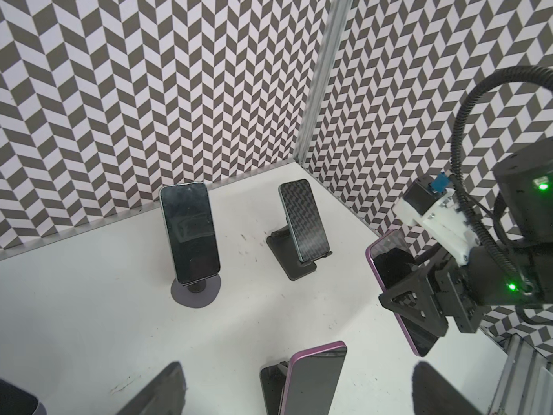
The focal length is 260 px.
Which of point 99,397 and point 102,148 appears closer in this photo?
point 99,397

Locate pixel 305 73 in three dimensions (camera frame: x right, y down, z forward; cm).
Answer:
(8.3, -32.9, 71.4)

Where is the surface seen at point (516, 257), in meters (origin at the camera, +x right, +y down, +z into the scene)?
(0.209, 0.040, 0.213)

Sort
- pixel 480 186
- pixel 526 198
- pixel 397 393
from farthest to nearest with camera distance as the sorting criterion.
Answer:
pixel 480 186 → pixel 397 393 → pixel 526 198

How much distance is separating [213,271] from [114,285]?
17.3cm

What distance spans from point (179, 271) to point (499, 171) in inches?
16.14

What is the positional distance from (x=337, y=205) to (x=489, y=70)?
41.0 cm

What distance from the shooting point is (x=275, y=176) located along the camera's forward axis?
772mm

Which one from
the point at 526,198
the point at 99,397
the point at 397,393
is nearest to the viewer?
the point at 526,198

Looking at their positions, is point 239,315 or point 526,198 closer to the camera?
point 526,198

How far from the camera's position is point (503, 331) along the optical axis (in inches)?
22.31

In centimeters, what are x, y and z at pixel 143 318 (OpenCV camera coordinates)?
(-21.3, 17.1, 43.3)

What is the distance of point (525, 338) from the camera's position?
538mm

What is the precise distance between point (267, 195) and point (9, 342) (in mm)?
516

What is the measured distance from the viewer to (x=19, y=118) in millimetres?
412

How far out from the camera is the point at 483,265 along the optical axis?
233 mm

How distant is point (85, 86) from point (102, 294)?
0.307 meters

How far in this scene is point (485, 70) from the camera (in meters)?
0.486

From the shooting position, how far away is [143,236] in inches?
21.34

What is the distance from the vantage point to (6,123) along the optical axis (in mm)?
406

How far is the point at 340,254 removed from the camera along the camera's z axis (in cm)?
60.8

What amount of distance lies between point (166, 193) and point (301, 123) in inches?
21.00
